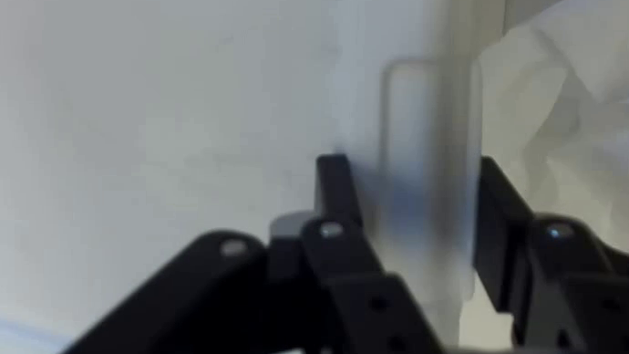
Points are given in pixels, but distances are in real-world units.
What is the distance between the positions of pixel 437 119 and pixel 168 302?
79mm

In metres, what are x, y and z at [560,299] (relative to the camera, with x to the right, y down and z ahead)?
(0.038, 0.019, 0.106)

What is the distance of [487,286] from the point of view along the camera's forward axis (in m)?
0.151

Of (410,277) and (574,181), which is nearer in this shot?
(410,277)

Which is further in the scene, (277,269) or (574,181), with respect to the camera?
(574,181)

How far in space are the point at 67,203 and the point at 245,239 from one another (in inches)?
5.25

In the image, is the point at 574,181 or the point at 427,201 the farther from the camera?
the point at 574,181

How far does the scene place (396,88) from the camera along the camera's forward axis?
0.155m

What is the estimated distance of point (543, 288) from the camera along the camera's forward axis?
0.385 feet

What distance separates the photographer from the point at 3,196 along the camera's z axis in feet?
0.803

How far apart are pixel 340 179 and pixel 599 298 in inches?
2.54

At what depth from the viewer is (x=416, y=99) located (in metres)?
0.155

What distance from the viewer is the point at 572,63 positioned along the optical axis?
0.239 m

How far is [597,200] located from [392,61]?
148mm

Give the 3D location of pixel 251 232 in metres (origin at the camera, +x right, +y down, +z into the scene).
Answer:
(-0.019, 0.017, 0.204)

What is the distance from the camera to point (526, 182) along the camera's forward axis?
0.904 feet

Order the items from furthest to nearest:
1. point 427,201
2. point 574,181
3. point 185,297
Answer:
1. point 574,181
2. point 427,201
3. point 185,297

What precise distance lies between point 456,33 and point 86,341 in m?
0.101

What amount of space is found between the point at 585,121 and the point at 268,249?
0.167 metres

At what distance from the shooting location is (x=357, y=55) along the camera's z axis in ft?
0.520

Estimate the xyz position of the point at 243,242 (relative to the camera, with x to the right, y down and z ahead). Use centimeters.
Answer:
(-1.3, 1.2, 12.1)

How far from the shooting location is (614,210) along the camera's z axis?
0.264 m

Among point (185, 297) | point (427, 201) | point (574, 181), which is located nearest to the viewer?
point (185, 297)
